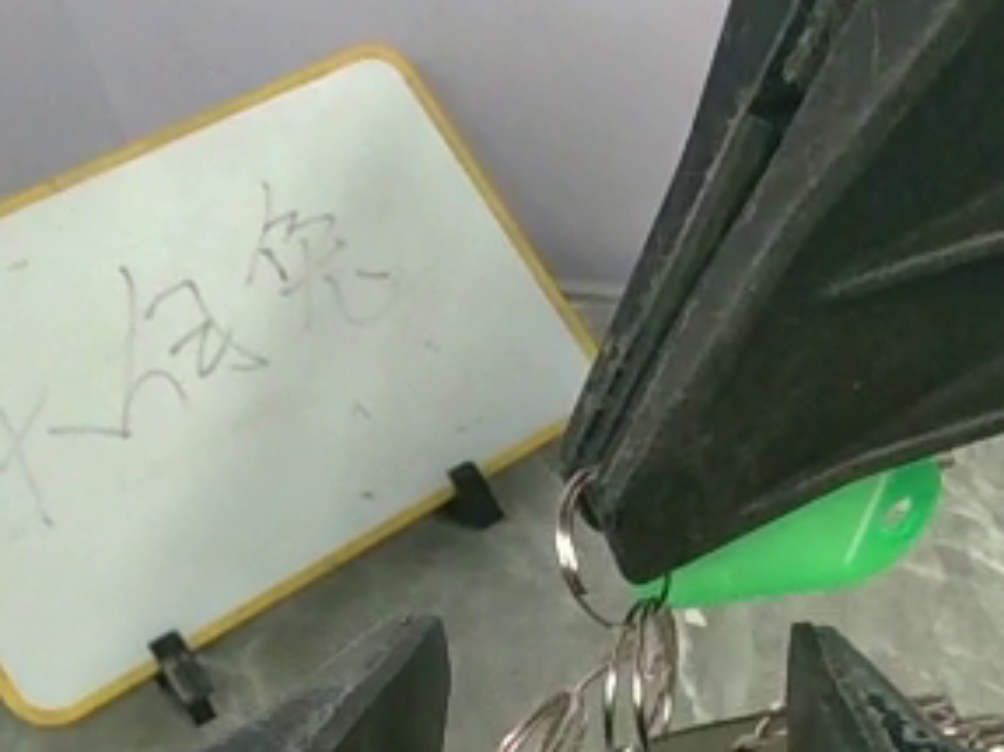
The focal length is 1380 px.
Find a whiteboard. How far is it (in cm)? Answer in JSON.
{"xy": [148, 393], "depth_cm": 59.4}
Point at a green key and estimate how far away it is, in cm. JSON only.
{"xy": [855, 533], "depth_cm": 17.4}
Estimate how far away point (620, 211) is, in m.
0.770
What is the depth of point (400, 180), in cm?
65.2
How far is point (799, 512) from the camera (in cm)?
16.6
